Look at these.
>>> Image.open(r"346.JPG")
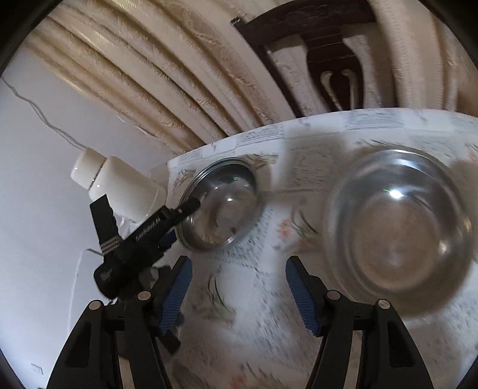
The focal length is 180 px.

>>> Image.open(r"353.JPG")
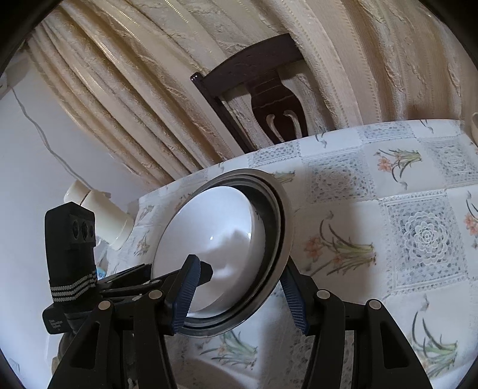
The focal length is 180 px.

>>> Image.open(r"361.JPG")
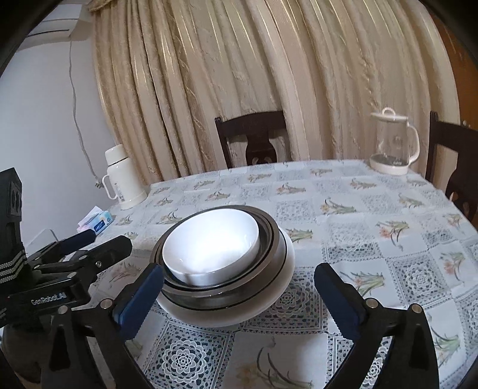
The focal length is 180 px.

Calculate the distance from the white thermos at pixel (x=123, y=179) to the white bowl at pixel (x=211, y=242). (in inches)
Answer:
21.1
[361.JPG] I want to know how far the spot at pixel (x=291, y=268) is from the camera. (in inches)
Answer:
7.9
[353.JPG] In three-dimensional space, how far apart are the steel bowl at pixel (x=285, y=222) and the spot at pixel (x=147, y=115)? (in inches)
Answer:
28.4
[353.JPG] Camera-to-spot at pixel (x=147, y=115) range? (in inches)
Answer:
23.2
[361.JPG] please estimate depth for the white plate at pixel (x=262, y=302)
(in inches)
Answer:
6.6
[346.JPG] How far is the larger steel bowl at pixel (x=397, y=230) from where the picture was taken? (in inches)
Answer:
5.3
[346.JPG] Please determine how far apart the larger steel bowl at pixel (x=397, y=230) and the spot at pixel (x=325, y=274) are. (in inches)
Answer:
3.5
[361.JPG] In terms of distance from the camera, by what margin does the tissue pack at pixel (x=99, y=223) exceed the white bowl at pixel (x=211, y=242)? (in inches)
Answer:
9.8
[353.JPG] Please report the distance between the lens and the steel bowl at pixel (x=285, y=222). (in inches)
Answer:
4.8
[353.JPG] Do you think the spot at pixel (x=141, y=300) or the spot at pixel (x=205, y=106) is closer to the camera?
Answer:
spot at pixel (x=141, y=300)
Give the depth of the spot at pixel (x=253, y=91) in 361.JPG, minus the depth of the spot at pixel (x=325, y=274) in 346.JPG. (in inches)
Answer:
23.5
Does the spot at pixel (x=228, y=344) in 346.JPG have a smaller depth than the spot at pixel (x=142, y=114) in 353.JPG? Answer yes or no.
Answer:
Yes.
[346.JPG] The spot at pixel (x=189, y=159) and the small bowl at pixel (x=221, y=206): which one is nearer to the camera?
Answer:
small bowl at pixel (x=221, y=206)
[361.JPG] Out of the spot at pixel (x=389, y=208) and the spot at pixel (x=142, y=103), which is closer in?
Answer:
spot at pixel (x=389, y=208)
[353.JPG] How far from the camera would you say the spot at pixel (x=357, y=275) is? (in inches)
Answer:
5.4
